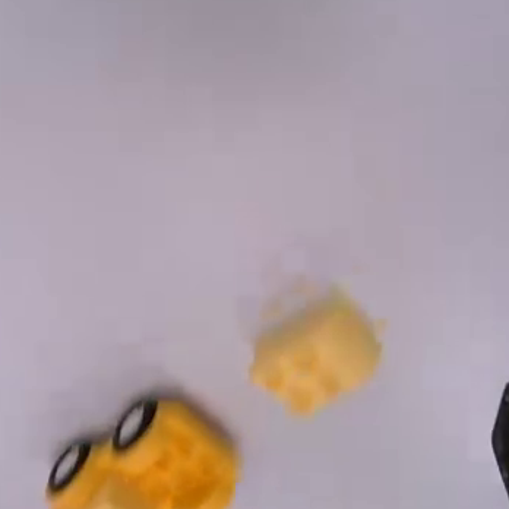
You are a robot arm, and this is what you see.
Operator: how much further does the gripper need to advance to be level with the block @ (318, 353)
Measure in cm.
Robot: 11.7 cm.
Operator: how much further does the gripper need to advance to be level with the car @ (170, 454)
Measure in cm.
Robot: 11.8 cm.
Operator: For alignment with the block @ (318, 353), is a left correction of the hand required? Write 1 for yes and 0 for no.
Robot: 0
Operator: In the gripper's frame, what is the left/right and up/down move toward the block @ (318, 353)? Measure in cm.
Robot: You'd move 4.2 cm to the right and 8.4 cm down.
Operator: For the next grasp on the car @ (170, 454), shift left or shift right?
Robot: For the car @ (170, 454), it's left.
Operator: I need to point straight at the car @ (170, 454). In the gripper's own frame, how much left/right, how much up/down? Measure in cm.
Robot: In the tool frame, pointing the fingers straight at the car @ (170, 454) calls for a shift of 2.1 cm to the left and 14.5 cm down.
